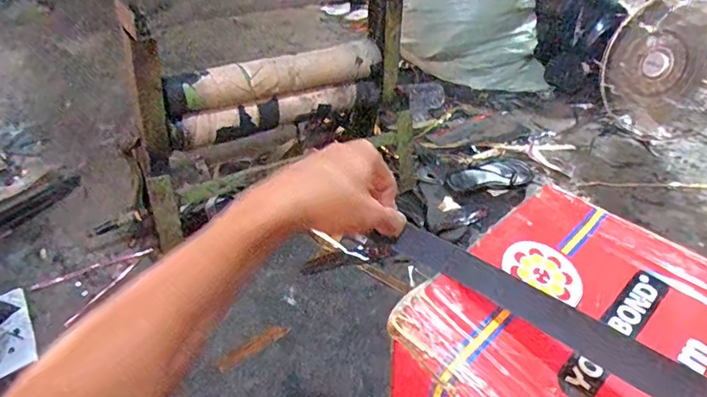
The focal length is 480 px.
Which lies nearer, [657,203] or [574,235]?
[574,235]

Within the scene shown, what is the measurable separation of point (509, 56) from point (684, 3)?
59.5cm

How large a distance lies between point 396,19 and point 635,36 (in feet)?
3.050

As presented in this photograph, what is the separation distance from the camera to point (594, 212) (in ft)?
1.482

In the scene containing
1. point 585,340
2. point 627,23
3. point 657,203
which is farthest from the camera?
point 627,23

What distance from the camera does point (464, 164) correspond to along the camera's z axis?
1.331 meters

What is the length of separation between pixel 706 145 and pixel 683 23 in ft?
1.267

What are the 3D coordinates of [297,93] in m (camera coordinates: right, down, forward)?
(-0.123, -0.229, 1.055)

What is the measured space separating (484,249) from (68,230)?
0.887 metres

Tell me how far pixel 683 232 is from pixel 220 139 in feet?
3.618

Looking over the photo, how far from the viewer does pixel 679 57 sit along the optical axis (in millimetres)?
1389

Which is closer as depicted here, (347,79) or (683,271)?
(683,271)

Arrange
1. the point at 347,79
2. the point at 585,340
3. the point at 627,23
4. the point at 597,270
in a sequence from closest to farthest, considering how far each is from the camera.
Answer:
the point at 585,340 < the point at 597,270 < the point at 347,79 < the point at 627,23

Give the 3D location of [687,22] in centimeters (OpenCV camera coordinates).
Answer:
(92.7, -48.9, 133.7)

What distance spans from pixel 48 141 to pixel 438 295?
112.3cm

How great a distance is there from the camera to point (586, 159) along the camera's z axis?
1.424 meters

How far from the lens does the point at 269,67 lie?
0.977 meters

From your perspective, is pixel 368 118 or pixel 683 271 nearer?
pixel 683 271

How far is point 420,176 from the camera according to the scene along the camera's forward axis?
49.84 inches

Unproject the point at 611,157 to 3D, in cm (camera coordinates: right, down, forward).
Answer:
(76.6, -12.2, 143.3)

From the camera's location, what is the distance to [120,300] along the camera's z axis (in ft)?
1.016

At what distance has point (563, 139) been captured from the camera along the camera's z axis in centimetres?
150.3

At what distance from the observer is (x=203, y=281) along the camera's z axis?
338 mm
